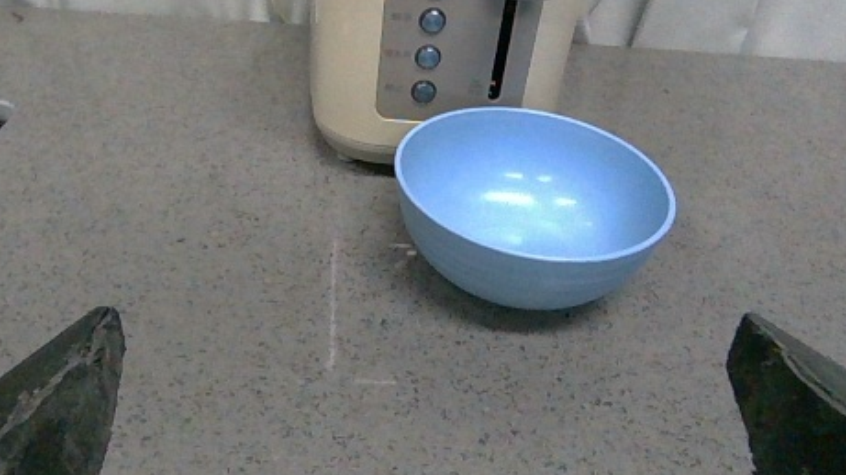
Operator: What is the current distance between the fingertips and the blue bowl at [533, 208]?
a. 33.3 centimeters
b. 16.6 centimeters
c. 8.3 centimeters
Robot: a
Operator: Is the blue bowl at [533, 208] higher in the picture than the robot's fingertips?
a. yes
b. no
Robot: a
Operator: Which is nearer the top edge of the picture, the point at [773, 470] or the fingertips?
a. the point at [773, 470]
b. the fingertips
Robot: b
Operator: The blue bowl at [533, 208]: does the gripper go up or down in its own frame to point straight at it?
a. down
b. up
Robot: a
